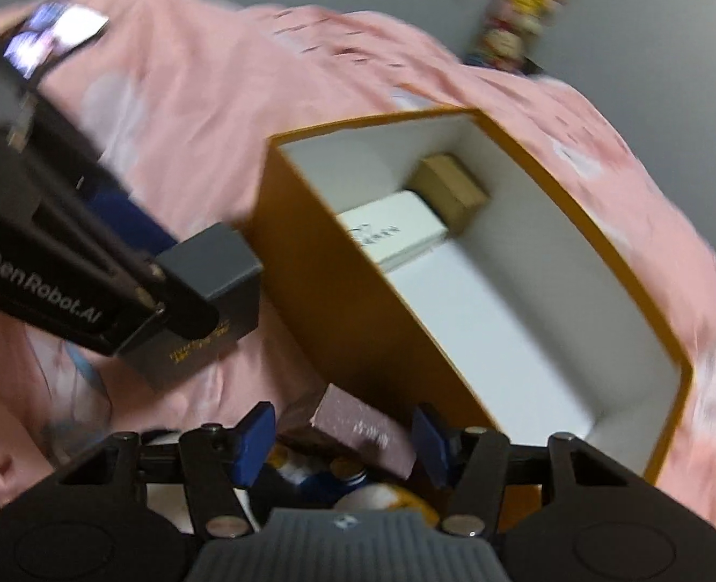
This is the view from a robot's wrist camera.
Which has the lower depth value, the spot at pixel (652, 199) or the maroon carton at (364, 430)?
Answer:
the maroon carton at (364, 430)
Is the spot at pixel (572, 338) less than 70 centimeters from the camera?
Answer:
yes
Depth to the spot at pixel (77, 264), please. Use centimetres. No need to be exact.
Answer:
8 centimeters
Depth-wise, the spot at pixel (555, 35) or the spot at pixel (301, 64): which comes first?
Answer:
the spot at pixel (301, 64)
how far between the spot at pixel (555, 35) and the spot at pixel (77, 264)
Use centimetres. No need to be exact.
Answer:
227 centimeters
